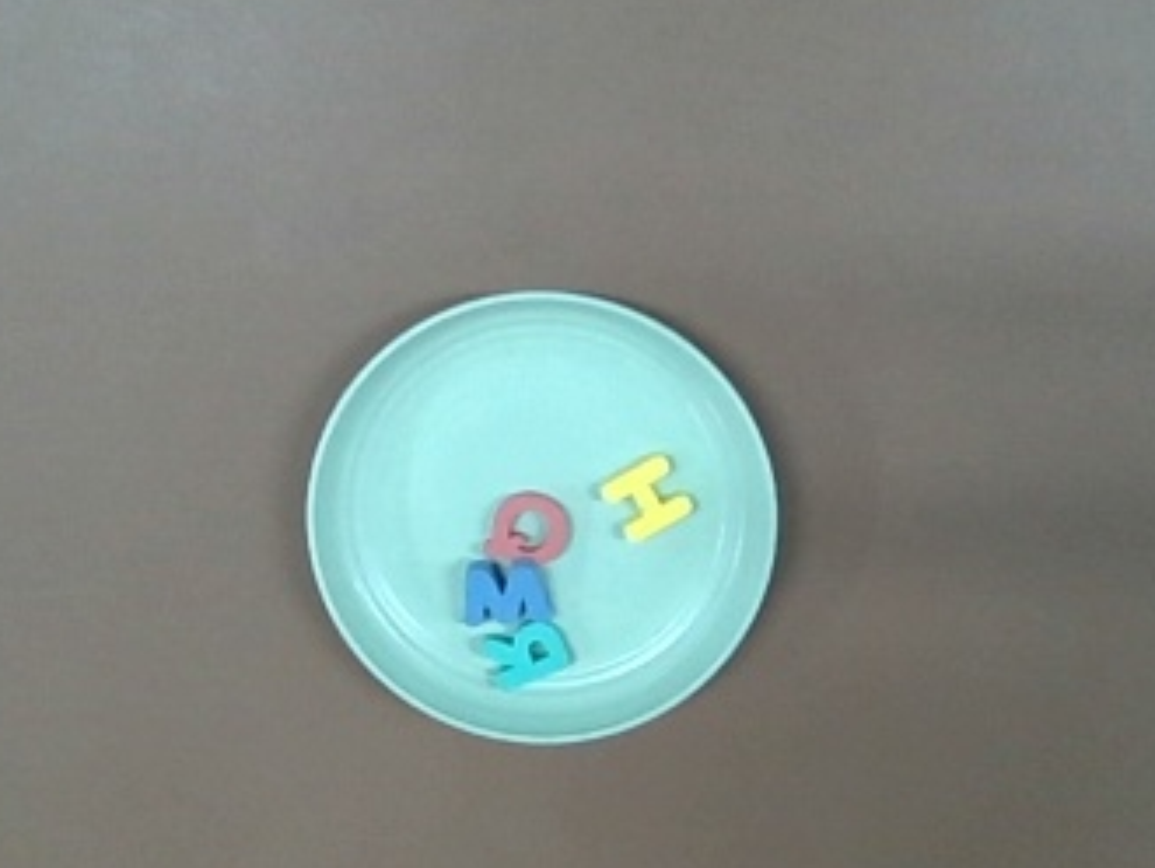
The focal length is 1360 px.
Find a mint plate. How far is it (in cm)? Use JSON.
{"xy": [393, 439], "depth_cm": 58.8}
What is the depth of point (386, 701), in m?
0.62
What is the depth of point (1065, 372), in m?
0.59
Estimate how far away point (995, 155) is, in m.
0.56
